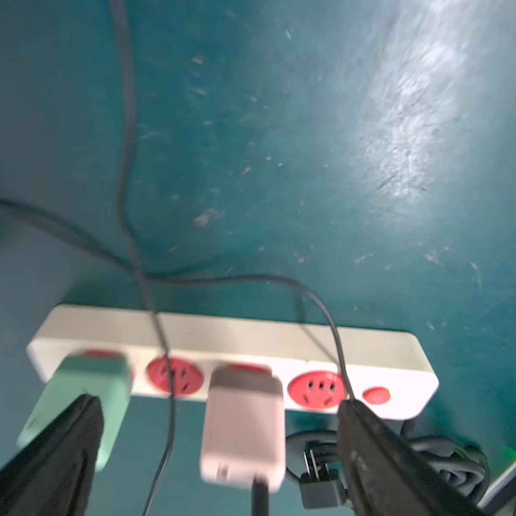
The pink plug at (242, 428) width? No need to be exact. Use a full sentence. Side to side, the width of the pink plug at (242, 428) is about 41 mm.
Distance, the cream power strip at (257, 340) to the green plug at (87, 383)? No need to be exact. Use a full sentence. Between the cream power strip and the green plug at (87, 383), the distance is 98 mm.
